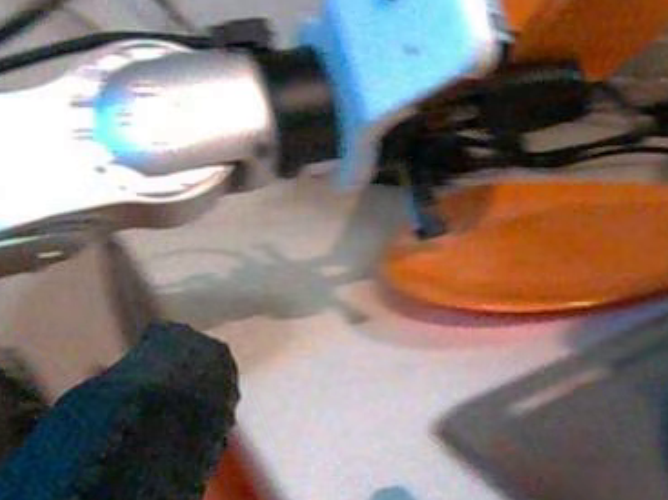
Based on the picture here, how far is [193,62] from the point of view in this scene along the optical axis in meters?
0.273

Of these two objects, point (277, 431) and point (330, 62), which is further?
point (277, 431)

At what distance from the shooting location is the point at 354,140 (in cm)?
28.1

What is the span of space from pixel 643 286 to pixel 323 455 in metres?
0.183

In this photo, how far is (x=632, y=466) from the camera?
9.77 inches

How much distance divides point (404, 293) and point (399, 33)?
215 millimetres

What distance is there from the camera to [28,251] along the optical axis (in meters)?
0.264

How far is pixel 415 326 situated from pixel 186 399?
314 millimetres

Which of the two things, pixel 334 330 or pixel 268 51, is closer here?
pixel 268 51

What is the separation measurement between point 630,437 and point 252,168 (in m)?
0.177

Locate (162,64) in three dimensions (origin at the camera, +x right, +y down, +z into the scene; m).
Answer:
(-0.059, -0.065, 0.270)

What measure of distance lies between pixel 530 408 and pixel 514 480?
4.7 centimetres

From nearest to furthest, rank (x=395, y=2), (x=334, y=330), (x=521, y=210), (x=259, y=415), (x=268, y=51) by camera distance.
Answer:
(x=395, y=2), (x=268, y=51), (x=259, y=415), (x=334, y=330), (x=521, y=210)

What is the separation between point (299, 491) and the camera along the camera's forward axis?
0.283 m

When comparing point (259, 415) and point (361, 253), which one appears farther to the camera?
point (361, 253)

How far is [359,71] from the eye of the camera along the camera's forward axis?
10.39 inches

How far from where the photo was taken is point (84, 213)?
0.262 m

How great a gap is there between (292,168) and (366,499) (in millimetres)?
130

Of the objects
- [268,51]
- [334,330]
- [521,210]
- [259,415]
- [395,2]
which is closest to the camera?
[395,2]

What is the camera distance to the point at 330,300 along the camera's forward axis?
0.457 metres

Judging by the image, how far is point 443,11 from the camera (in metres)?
0.236

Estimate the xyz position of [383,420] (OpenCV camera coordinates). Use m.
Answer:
(0.021, 0.074, 0.314)

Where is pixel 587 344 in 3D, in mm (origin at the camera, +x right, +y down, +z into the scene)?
(119, 45, 332)
